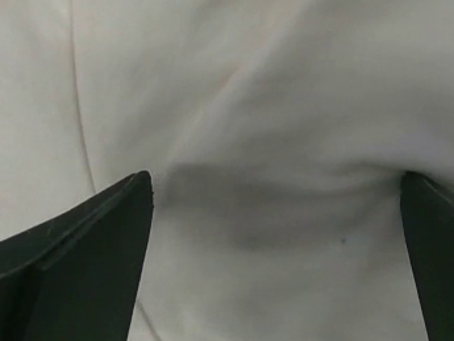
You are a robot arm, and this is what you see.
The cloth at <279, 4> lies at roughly 14 cm from the camera.
